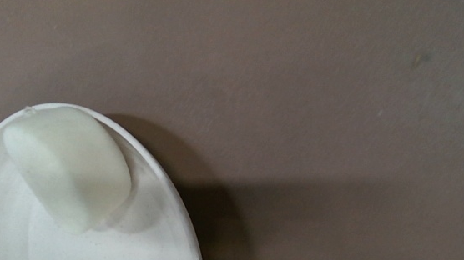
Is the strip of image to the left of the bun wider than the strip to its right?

no

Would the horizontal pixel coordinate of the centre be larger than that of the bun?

yes

